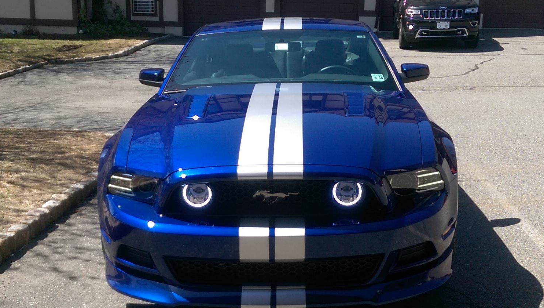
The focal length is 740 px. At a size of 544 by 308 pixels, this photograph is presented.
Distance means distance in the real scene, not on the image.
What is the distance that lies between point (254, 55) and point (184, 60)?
1.85 ft

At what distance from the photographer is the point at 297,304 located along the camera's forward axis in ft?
11.7

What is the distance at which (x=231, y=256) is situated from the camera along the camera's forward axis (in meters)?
3.52

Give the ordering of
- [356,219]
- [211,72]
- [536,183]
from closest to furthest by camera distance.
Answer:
1. [356,219]
2. [211,72]
3. [536,183]

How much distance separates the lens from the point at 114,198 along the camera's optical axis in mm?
3863

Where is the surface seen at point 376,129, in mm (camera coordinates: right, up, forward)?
(579, 134, 4072)

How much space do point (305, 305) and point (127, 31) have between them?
66.1 feet

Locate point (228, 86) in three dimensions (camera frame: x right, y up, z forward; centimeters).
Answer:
(-30, 47, 508)

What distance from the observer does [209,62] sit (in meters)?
5.48

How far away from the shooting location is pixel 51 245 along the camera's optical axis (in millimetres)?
5144

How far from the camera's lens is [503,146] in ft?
26.6

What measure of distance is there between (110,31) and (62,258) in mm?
18389

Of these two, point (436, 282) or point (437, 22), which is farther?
point (437, 22)

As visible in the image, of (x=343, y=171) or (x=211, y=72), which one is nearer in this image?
(x=343, y=171)

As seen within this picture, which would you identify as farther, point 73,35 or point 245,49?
point 73,35

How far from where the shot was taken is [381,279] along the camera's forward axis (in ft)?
11.9

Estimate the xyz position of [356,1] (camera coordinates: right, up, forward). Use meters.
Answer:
(2.76, 4.97, 24.12)

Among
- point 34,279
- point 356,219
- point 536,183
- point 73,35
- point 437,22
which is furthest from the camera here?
point 73,35

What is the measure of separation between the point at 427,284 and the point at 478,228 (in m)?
1.79

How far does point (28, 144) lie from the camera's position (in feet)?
26.1

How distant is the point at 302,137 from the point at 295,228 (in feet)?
1.87

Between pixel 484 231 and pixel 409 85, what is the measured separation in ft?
25.8

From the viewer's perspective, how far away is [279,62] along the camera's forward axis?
17.6 ft
